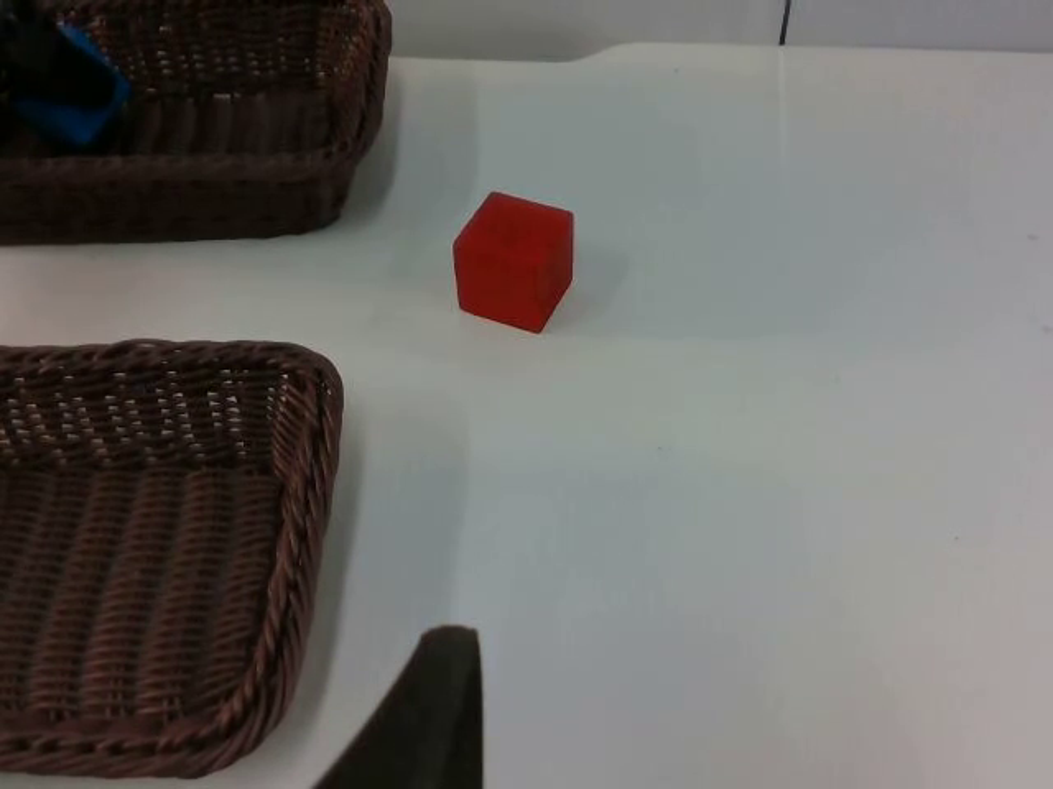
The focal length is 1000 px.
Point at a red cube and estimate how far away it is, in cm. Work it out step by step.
Position in the image: (515, 258)
Opposite edges: (496, 321), (529, 201)
Apparent span = sqrt((529 - 496)^2 + (321 - 201)^2) = 124 px
True span ≈ 6.6 cm
Distance = focal length * true span / apparent span = 1000 * 6.6 / 124 = 53.2 cm
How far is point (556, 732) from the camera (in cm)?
39.6
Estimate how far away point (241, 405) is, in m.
0.459
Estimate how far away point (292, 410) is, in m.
0.446
